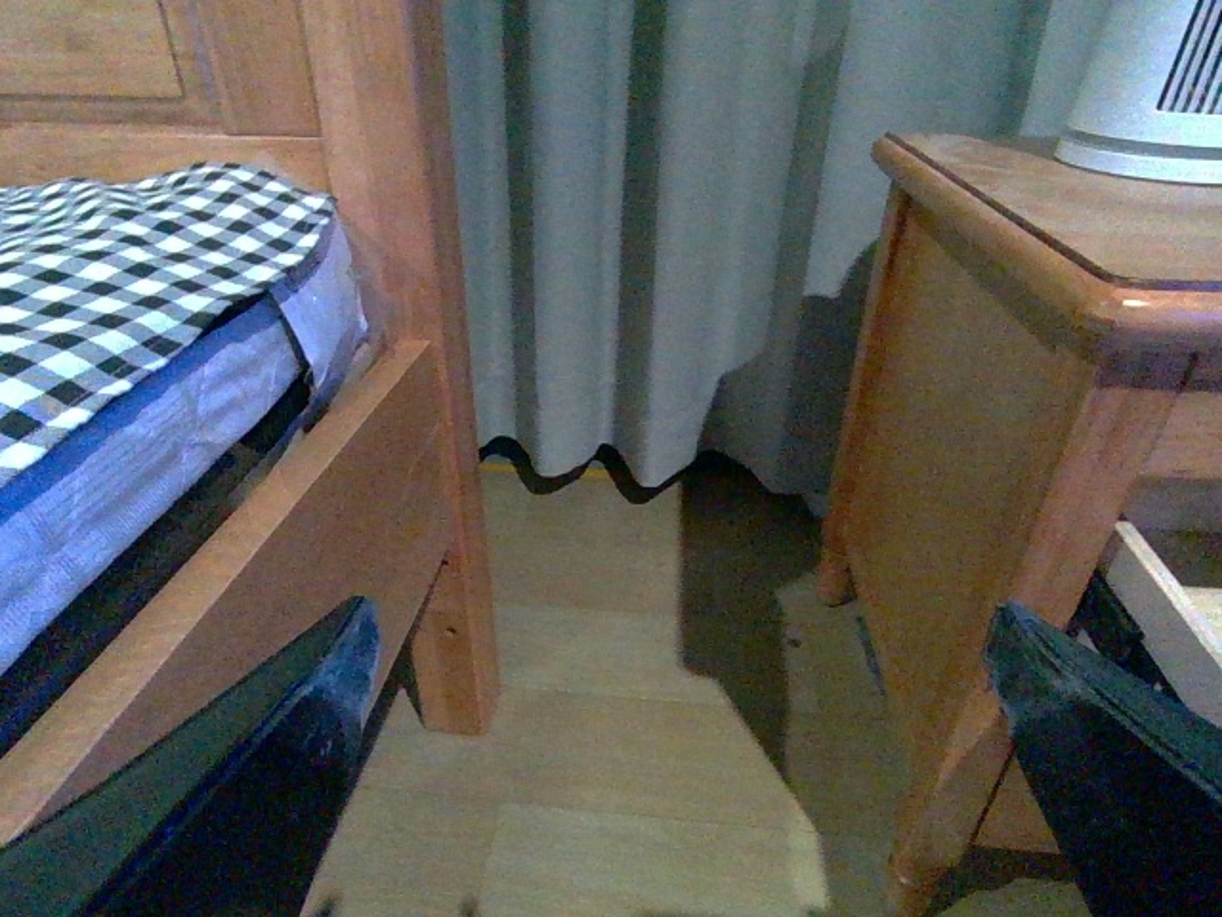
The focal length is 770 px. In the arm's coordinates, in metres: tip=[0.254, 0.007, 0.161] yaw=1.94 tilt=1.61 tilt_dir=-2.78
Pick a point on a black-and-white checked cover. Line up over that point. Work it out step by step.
Black-and-white checked cover: at (117, 272)
Where the gripper would land: below the picture
Error right in the picture: about -0.211 m
Error up in the picture: about 0.236 m
Picture right, in the arm's axes = (cos(yaw), sin(yaw)) = (cos(1.94), sin(1.94)) = (-0.361, 0.933)
Picture up, in the arm's axes = (-sin(yaw), cos(yaw)) = (-0.933, -0.361)
Move = error right * picture right + error up * picture up = -0.211 * (-0.361, 0.933) + 0.236 * (-0.933, -0.361) = (-0.144, -0.282) m
New position = tip + move = (0.254, 0.007) + (-0.144, -0.282) = (0.110, -0.275) m
Length of the move = sqrt((-0.144)^2 + (-0.282)^2) = 0.317 m
Lined up to begin with (within 0.02 m)? 0.317 >= 0.02, so no
